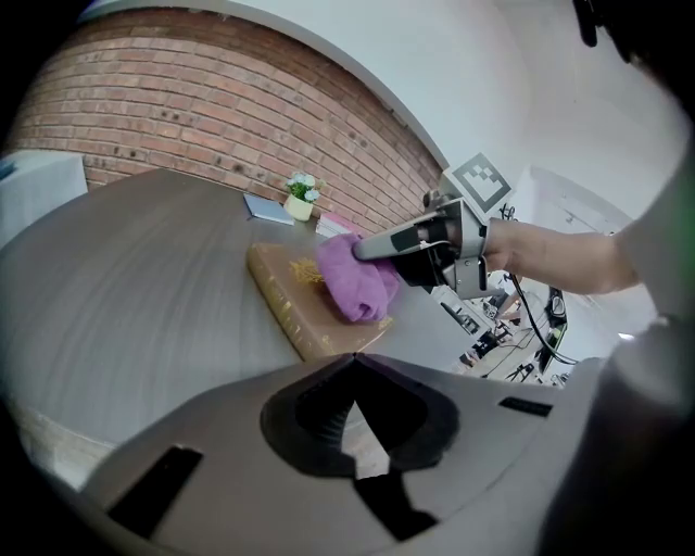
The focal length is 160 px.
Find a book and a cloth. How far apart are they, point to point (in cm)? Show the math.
Book: pixel (286, 273), depth ≈ 21.9 cm
Cloth: pixel (363, 288), depth ≈ 17.4 cm
Gap in the image plane ≈ 10.4 cm
Depth gap = 21.9 - 17.4 = 4.5 cm
Total distance = √(gap in the image plane² + depth gap²) = √(10.4² + 4.5²) = 11.3 cm
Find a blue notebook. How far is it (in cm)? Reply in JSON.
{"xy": [266, 209], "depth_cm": 51.7}
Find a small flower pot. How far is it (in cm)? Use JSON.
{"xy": [300, 209], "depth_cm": 61.1}
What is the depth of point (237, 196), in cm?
51.4
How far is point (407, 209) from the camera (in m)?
1.040
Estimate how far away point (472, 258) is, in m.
0.155
